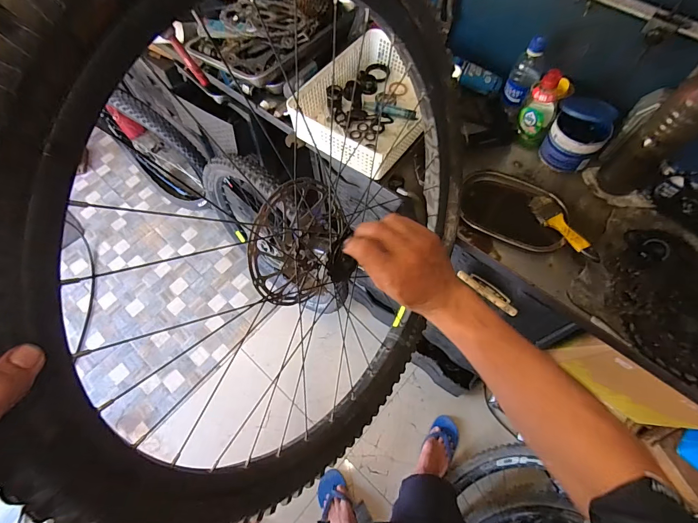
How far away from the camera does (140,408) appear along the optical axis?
136.1cm

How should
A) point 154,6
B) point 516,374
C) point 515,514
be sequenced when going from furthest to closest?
point 515,514
point 516,374
point 154,6

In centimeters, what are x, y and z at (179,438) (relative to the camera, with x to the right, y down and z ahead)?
(-65.2, 67.9, 134.9)

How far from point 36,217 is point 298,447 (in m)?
0.421

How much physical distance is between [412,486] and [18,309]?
0.848m

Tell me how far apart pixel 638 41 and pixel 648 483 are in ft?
2.253

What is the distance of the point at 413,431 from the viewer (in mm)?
1277

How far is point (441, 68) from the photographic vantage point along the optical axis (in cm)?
50.1

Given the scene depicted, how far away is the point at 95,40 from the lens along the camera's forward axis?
207 mm

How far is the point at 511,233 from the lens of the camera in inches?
43.94

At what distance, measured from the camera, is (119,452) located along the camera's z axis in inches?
11.37

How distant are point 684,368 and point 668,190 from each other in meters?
0.322

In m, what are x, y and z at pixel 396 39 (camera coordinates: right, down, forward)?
(0.058, -0.274, 0.434)

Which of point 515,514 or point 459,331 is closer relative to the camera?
point 459,331

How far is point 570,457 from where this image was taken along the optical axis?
0.313m

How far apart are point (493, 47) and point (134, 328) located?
163.6 centimetres

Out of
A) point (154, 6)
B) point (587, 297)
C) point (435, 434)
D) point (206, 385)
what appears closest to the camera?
point (154, 6)

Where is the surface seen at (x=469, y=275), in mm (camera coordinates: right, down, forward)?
(262, 31, 764)

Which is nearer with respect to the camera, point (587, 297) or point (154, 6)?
point (154, 6)

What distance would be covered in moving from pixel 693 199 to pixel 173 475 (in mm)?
882

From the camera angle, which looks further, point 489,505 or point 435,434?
point 435,434

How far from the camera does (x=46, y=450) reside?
9.26 inches

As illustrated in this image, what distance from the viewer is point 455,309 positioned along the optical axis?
0.391 meters
